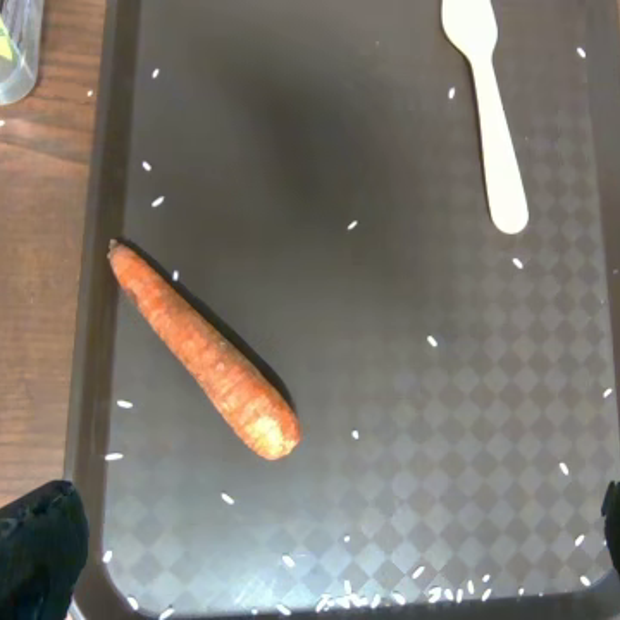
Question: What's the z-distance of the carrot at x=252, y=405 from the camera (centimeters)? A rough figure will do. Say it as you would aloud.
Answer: Twenty-five centimetres.

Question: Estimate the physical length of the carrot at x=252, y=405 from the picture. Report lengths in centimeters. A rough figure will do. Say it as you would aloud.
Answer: Thirteen centimetres.

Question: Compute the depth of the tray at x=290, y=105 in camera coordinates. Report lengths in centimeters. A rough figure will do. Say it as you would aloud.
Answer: Thirty-one centimetres.

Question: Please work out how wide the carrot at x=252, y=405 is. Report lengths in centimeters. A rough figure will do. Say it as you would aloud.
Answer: Two centimetres.

